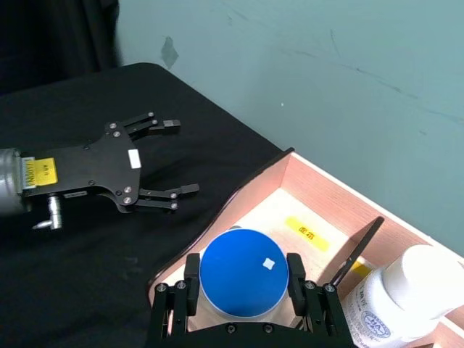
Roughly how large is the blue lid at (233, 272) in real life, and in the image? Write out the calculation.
True span ≈ 4.9 cm
Opposite edges: (199, 272), (287, 272)
Apparent span = 287 − 199 = 88 px
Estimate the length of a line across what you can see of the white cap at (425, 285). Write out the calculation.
True span ≈ 4.0 cm
Opposite edges: (401, 307), (454, 260)
Apparent span = √((454 − 401)² + (307 − 260)²) = 71 px
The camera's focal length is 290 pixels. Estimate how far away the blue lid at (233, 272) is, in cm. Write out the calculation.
Distance = focal length × true span / apparent span = 290 × 4.9 / 88 = 16.1 cm
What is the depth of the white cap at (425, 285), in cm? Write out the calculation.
Distance = focal length × true span / apparent span = 290 × 4.0 / 71 = 16.3 cm
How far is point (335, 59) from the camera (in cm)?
38.2
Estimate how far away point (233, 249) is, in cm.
16.4
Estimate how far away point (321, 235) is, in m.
0.295
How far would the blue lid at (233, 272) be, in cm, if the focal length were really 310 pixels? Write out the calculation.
Distance = focal length × true span / apparent span = 310 × 4.9 / 88 = 17.3 cm
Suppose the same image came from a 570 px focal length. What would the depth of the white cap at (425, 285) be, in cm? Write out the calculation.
Distance = focal length × true span / apparent span = 570 × 4.0 / 71 = 32.1 cm
